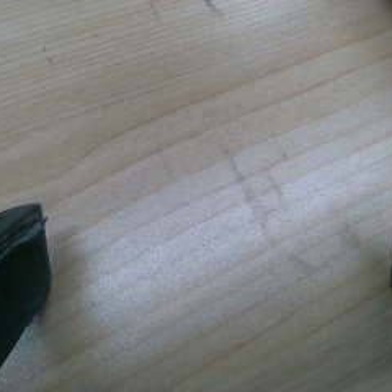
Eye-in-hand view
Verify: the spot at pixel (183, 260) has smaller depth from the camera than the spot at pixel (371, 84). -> Yes.
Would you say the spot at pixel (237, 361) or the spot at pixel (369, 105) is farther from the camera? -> The spot at pixel (369, 105) sits farther back.
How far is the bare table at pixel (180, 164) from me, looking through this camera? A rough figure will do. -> 0.11 meters.
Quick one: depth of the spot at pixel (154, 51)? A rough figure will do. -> The camera is 0.13 meters from the spot at pixel (154, 51).
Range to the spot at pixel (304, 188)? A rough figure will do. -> Somewhere near 0.11 meters.
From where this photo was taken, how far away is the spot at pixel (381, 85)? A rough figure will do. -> About 0.12 meters from the camera.
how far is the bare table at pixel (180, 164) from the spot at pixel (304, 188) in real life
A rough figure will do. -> Around 0.04 meters.
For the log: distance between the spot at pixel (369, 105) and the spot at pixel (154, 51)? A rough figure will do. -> Around 0.08 meters, point to point.
